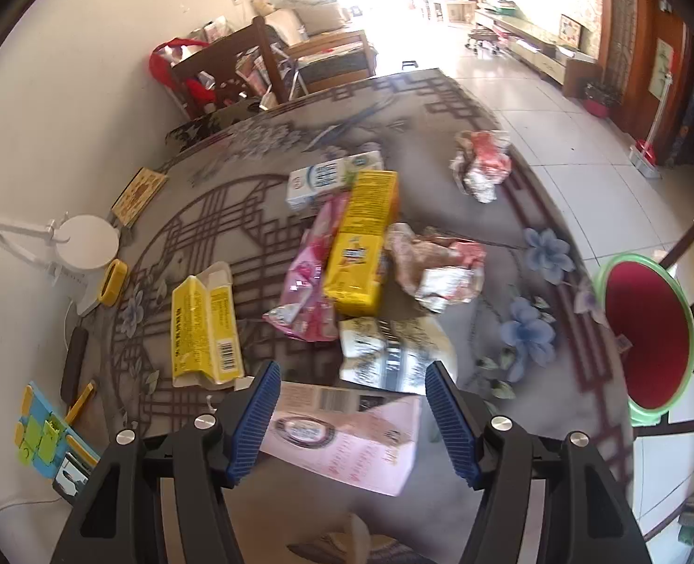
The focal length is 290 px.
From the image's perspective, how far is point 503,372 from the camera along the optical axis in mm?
205

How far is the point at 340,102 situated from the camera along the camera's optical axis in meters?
0.47

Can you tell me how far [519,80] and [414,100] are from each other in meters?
2.29

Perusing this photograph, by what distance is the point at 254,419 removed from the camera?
0.09m

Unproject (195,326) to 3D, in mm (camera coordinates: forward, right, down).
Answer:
(254, -150, 42)

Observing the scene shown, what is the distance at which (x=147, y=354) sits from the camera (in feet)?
1.06

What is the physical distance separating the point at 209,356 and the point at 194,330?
0.096ft

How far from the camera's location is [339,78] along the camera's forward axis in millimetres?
1701

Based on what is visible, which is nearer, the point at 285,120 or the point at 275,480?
the point at 275,480

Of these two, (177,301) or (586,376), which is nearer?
(586,376)

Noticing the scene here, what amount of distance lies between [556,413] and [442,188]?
0.26m

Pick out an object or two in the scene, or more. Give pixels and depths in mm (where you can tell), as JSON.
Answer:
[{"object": "crumpled white wrapper", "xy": [389, 349], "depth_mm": 196}, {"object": "white milk carton", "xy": [328, 178], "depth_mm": 306}, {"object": "patterned cloth", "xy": [515, 223], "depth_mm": 264}, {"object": "black remote", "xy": [73, 358]}, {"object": "pink wrapper", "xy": [312, 279], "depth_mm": 259}, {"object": "pink carton", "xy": [351, 440], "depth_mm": 176}]

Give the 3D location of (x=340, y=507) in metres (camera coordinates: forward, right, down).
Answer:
(0.188, -0.006, 0.190)

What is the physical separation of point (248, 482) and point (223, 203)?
0.39 m

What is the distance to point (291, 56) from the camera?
146.0 cm

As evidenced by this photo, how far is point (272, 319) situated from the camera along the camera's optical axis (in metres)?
0.23

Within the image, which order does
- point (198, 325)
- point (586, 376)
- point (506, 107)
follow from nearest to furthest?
point (586, 376)
point (198, 325)
point (506, 107)

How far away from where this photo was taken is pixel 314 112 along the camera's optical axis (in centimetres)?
47.5
